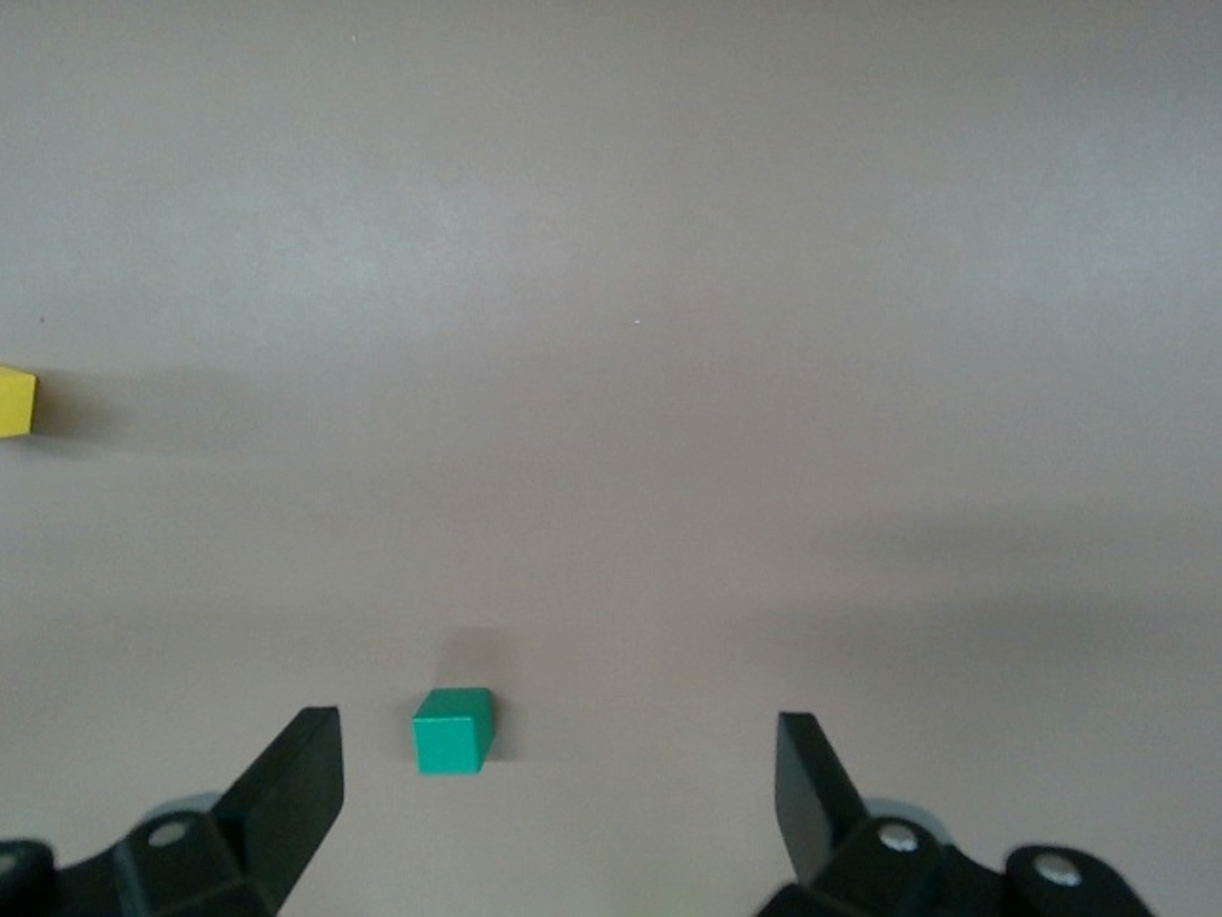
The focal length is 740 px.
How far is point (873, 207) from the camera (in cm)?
53.2
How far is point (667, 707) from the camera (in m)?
0.61
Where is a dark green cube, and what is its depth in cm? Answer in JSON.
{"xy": [455, 730], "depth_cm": 56.8}
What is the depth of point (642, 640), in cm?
59.7
